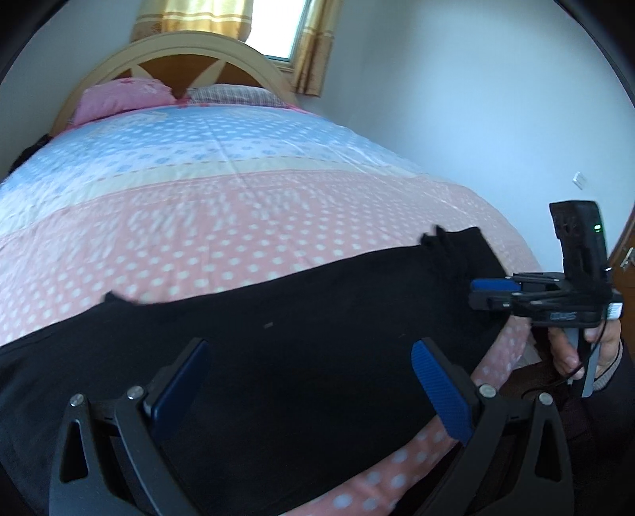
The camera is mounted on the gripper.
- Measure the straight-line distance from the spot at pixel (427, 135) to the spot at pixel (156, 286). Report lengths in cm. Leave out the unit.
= 190.6
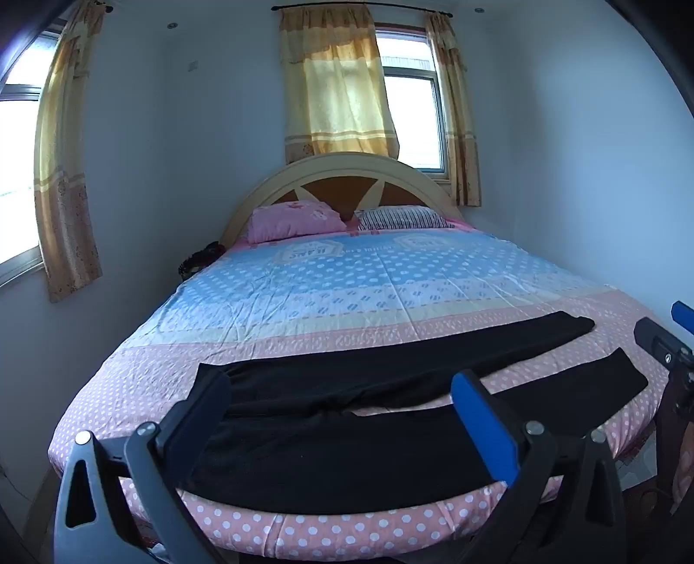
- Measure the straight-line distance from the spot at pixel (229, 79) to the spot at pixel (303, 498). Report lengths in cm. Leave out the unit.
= 245.5
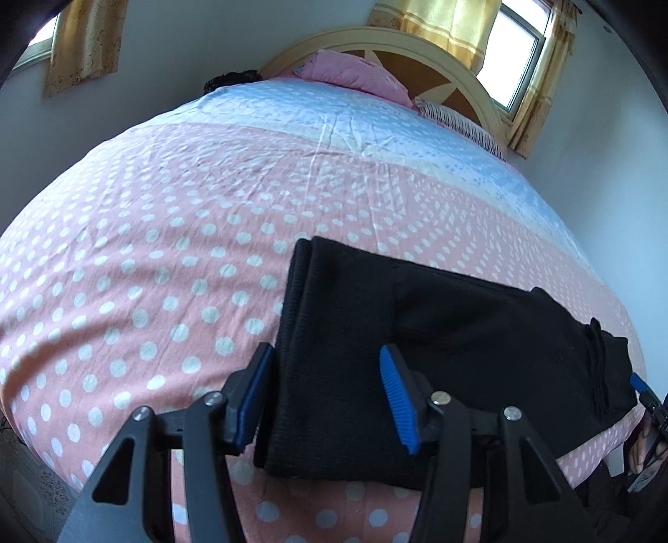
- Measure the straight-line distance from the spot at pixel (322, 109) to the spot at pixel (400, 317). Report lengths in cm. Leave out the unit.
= 56.8
